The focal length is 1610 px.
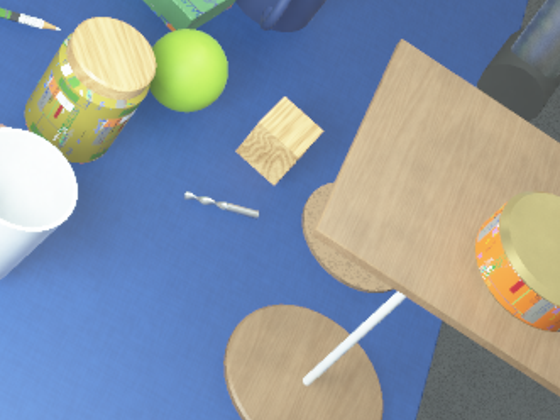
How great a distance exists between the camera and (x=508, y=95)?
130.2cm

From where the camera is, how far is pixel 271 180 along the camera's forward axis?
4.342 ft

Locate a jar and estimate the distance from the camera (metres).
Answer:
(92, 88), 1.167 metres

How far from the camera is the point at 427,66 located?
109.4 centimetres

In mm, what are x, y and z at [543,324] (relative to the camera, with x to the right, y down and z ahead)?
(159, 69, 1001)

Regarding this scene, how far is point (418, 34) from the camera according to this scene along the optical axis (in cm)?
151.3

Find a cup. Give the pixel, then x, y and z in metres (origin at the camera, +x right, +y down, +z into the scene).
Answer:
(14, 193), at (-0.190, -0.012, 1.144)

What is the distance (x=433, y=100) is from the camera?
3.540 ft

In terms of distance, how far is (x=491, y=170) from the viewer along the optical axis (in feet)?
3.508

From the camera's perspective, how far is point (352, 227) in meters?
0.983

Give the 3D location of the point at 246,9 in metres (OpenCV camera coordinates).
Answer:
(-0.030, -0.175, 1.416)

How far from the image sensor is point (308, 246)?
4.288 feet
